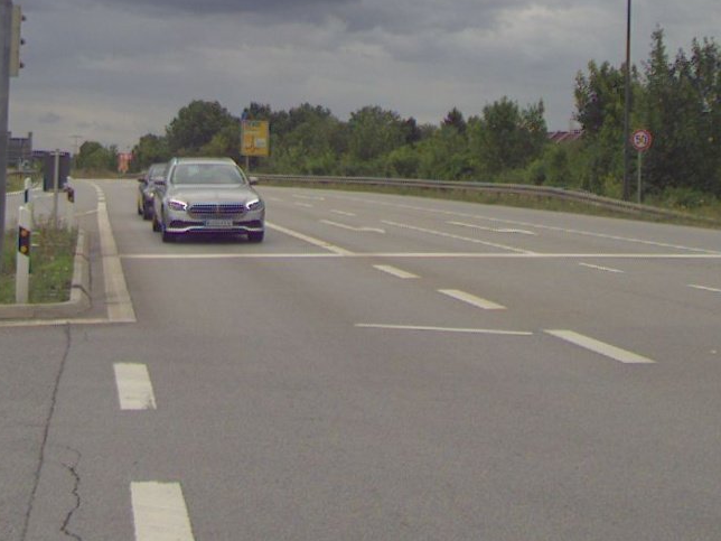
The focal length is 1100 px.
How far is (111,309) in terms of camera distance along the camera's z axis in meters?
10.1

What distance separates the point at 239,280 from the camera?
12.7 meters

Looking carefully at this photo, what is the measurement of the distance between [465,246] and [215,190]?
458 centimetres

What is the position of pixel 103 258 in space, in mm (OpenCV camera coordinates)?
(-3478, -148, 14642)

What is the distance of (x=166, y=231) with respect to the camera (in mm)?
19576

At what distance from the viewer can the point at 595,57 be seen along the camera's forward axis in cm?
4807

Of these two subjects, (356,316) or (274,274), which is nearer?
(356,316)

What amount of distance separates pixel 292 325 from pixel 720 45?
34.4m

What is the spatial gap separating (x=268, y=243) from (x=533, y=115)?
41575 millimetres

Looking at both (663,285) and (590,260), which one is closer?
(663,285)

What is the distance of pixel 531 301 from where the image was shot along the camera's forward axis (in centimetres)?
1136

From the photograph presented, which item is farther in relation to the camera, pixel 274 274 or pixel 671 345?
pixel 274 274

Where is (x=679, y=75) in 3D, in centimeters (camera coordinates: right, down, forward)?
(1101, -661, 3990)

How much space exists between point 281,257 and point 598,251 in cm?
507

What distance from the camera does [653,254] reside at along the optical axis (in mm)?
17000

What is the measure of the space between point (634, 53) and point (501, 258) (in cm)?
2905

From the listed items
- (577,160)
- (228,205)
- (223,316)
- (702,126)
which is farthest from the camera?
(577,160)

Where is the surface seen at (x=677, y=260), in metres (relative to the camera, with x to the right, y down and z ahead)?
(4.36, -0.19, 16.23)

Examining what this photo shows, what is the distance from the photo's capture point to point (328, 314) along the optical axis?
10.1 metres

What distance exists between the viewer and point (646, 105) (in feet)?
137

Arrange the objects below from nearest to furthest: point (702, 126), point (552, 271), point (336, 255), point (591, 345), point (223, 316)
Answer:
point (591, 345) < point (223, 316) < point (552, 271) < point (336, 255) < point (702, 126)

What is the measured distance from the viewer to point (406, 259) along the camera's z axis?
50.6 ft

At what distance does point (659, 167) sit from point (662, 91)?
9.23 ft
